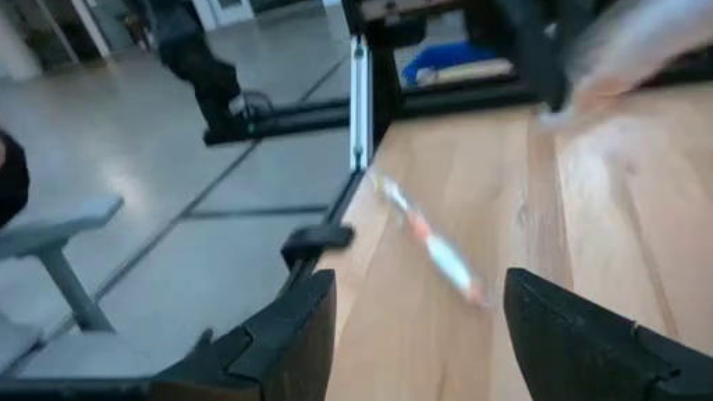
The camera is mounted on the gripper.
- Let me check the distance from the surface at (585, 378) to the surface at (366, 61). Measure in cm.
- 46.8 centimetres.
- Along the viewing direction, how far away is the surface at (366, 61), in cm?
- 50.0 centimetres.
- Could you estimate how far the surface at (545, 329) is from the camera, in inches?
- 3.2 inches.
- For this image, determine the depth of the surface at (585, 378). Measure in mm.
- 69 millimetres.
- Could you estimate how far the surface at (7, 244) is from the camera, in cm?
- 67.9 centimetres.
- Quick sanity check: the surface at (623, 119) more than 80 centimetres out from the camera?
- No.
